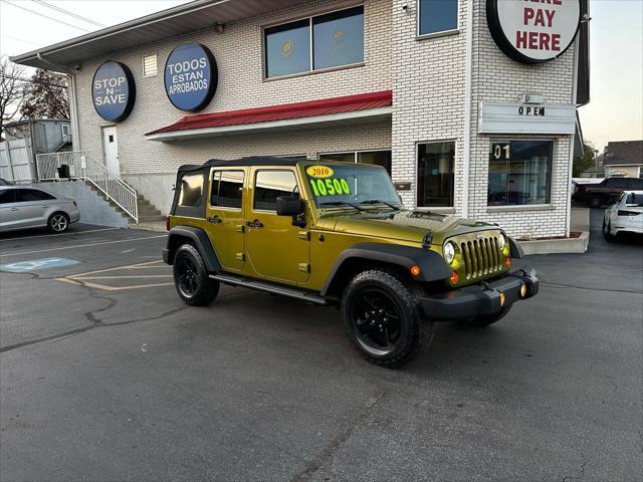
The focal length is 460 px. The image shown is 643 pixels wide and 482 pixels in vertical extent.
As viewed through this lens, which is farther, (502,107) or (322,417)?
(502,107)

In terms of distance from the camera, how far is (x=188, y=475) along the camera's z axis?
8.55 ft

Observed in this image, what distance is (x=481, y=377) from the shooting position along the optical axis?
388 cm

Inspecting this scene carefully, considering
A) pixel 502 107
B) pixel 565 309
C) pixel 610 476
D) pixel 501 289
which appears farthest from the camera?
pixel 502 107

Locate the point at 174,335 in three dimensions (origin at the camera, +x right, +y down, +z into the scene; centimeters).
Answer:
(-161, 104, 497)

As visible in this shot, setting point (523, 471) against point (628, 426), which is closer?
point (523, 471)

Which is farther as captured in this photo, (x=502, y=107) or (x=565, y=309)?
(x=502, y=107)

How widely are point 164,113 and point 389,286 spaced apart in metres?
14.6

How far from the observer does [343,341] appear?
4.73 metres

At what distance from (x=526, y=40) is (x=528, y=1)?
0.78 m

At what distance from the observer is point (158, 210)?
16578mm

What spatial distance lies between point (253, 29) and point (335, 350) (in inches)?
477

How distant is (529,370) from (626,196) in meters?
10.9

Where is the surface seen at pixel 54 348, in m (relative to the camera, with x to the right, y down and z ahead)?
(-2.71, 1.10, 4.62)

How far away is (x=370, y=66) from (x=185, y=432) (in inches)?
422

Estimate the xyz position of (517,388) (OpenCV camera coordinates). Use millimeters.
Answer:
(1582, 1186, 3668)

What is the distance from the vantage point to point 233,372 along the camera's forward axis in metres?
4.02

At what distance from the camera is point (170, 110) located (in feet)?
52.6

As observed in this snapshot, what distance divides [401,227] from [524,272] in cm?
145

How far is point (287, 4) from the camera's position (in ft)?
42.0

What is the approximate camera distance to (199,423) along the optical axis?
3.16m

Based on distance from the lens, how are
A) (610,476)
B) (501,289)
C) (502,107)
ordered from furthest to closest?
1. (502,107)
2. (501,289)
3. (610,476)

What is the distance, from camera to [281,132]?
13.5 meters
